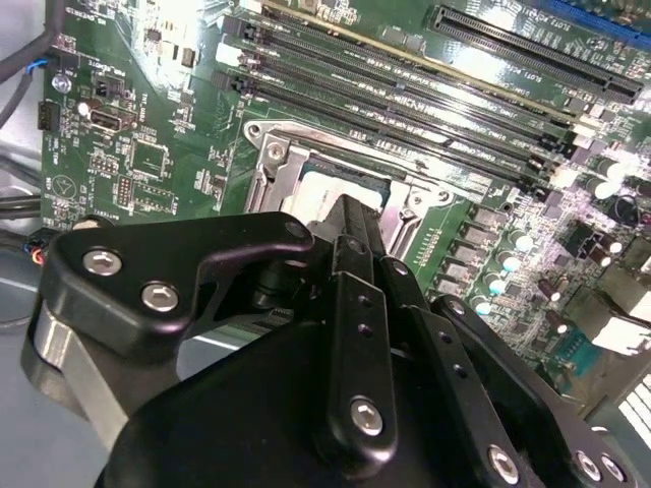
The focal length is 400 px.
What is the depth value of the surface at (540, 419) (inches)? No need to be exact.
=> About 4 inches.
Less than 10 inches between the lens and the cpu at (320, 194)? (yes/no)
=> Yes.
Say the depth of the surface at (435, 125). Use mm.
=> About 180 millimeters.
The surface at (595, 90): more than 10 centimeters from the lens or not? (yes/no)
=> Yes.
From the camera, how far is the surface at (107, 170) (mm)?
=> About 197 millimeters.
